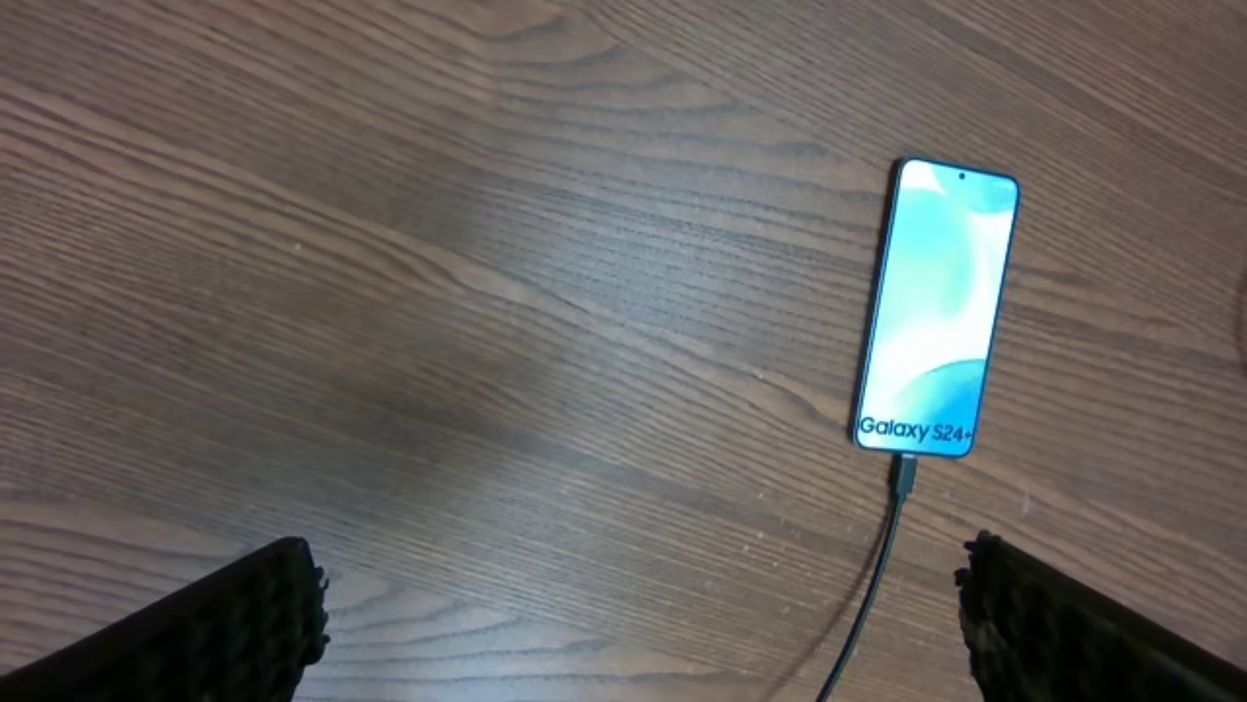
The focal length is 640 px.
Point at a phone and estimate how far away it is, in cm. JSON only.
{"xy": [955, 201], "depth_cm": 33.6}
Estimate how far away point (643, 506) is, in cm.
33.0
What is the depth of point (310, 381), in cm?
29.1
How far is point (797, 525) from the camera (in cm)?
34.9
